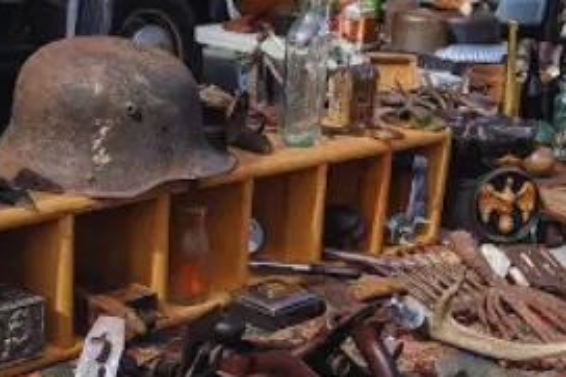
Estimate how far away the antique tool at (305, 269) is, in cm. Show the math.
Edges: (248, 266), (361, 273)
Physical size parallel to the image plane ≈ 27.0 cm
Size in pixels = √((361 − 248)² + (273 − 266)²) = 113 px
Focal length ≈ 1380 px
Distance from the camera = focal length × physical size / size in pixels = 1380 × 27.0 / 113 = 329.7 cm
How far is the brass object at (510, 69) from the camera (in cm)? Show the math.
Edges: (513, 21), (508, 117)
Physical size parallel to the image plane ≈ 33.1 cm
Size in pixels = √((513 − 508)² + (117 − 21)²) = 96 px
Distance from the camera = focal length × physical size / size in pixels = 1380 × 33.1 / 96 = 475.8 cm
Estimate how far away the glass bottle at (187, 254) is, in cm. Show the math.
Edges: (192, 203), (188, 305)
Physical size parallel to the image plane ≈ 22.5 cm
Size in pixels = √((192 − 188)² + (305 − 203)²) = 102 px
Distance from the camera = focal length × physical size / size in pixels = 1380 × 22.5 / 102 = 304.4 cm
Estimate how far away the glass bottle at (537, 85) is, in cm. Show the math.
Edges: (541, 41), (530, 120)
Physical size parallel to the image plane ≈ 28.5 cm
Size in pixels = √((541 − 530)² + (120 − 41)²) = 80 px
Distance from the camera = focal length × physical size / size in pixels = 1380 × 28.5 / 80 = 491.6 cm
